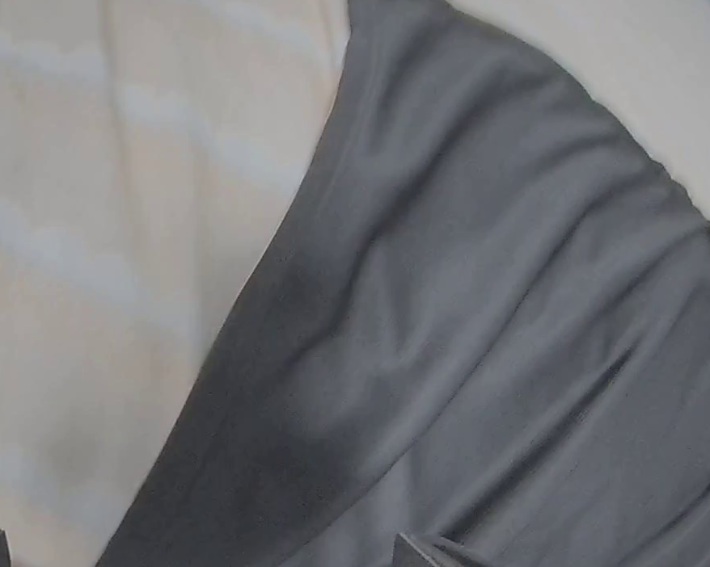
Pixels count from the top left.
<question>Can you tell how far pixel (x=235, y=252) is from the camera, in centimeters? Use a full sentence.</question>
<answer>In this image, the depth of pixel (x=235, y=252) is roughly 15.4 centimeters.</answer>
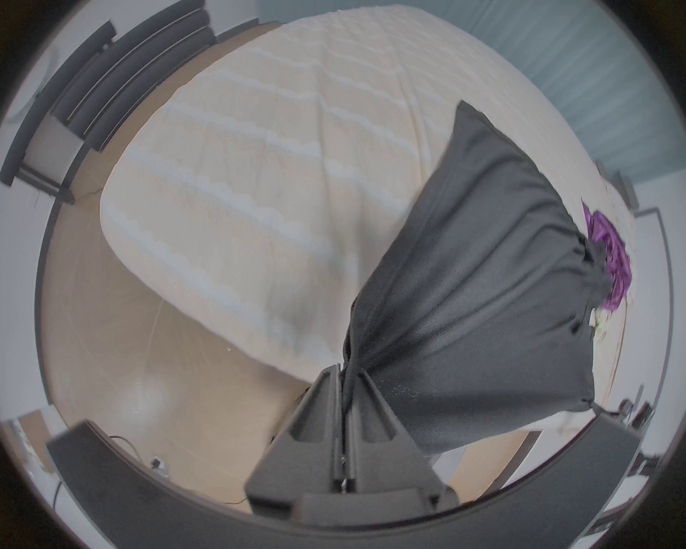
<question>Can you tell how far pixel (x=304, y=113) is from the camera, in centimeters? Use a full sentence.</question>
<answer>In this image, the depth of pixel (x=304, y=113) is roughly 15.8 centimeters.</answer>
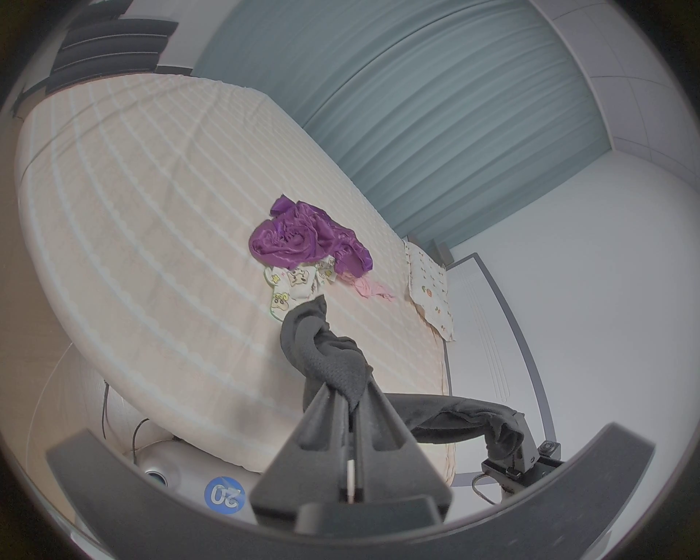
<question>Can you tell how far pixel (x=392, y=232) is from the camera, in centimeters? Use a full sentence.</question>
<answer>In this image, the depth of pixel (x=392, y=232) is roughly 134.9 centimeters.</answer>
